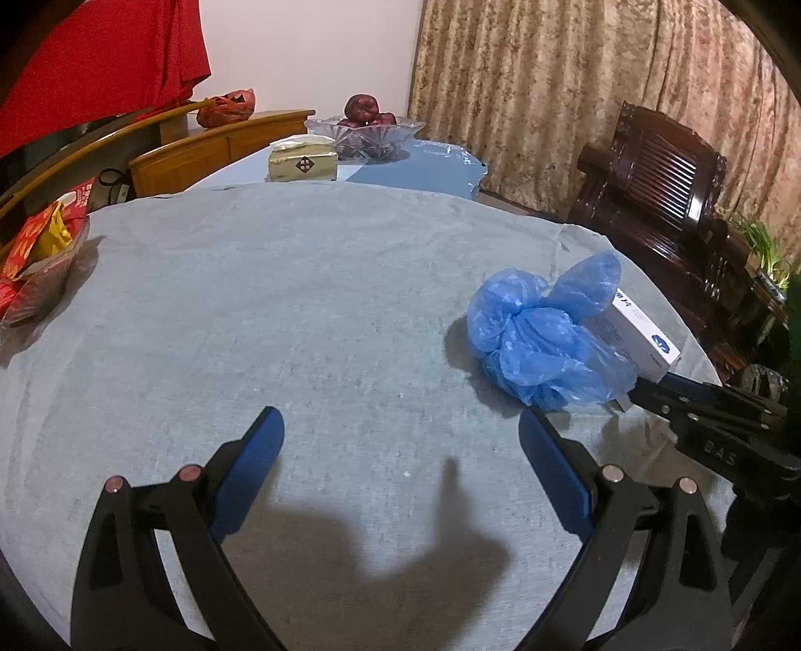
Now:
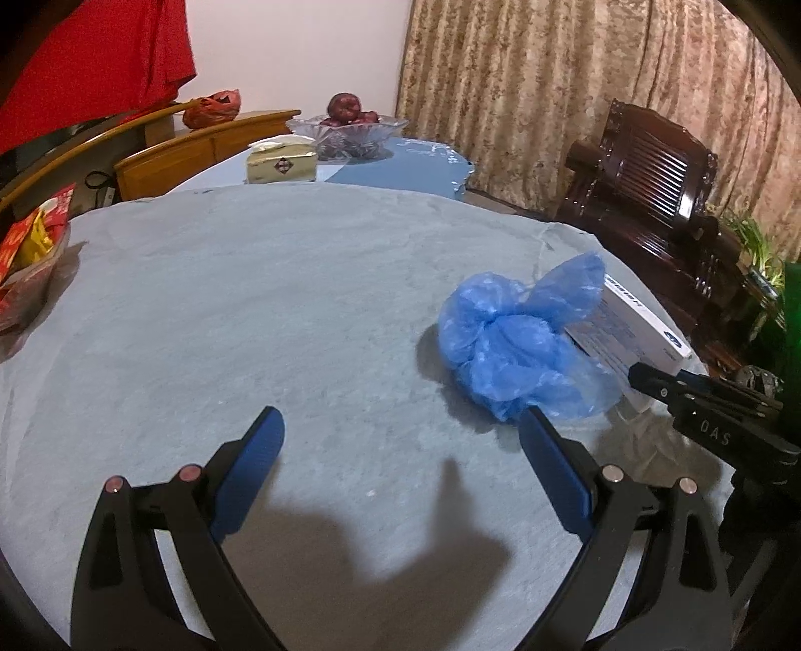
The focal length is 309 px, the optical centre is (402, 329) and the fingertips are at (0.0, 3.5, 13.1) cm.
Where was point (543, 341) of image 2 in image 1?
[565, 331]
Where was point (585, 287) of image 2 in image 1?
[603, 283]
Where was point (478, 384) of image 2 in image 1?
[507, 371]
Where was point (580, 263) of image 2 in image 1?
[597, 261]
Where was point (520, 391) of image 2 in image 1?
[545, 377]
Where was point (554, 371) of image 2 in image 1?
[575, 359]
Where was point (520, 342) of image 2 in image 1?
[544, 332]
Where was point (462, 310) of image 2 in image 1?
[490, 303]
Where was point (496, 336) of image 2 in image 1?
[522, 327]
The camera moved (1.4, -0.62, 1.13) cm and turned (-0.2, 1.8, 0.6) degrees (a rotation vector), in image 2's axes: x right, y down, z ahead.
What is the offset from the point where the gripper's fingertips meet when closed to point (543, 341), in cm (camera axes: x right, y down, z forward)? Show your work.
In image 1: (565, 331)
Lens distortion: large, but it mostly cancels out here
With the camera's turn undone = (565, 331) rotated by (0.2, -1.8, -0.6) degrees = (553, 328)
Shift in y = 328 - 341 = -13 px
Pixels from centre = 328 - 329 = -1 px
Depth = (focal length × move down - pixels from centre × move ahead) / shift = (309 × (-0.62) - (-1) × 1.13) / (-13) = (-191.58 - (-1.13)) / (-13) = -190.45 / (-13) = 14.6 cm
Right of the camera ≈ 7.3 cm
Down from the camera ≈ 0.6 cm
From the fingertips = (right, down, depth) - fingertips = (7.3, 0.6, 14.6) - (0.0, 3.5, 13.1) = (7.3, -2.9, 1.5) cm
Between the fingers? no
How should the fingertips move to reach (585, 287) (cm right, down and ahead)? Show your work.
In image 1: (603, 283)
Lens distortion: too large to triangulate
Depth ≈ 14.3 cm
Right of the camera ≈ 9.8 cm
Down from the camera ≈ -2.2 cm
From the fingertips = (right, down, depth) - fingertips = (9.8, -2.2, 14.3) - (0.0, 3.5, 13.1) = (9.8, -5.7, 1.2) cm
Between the fingers? no
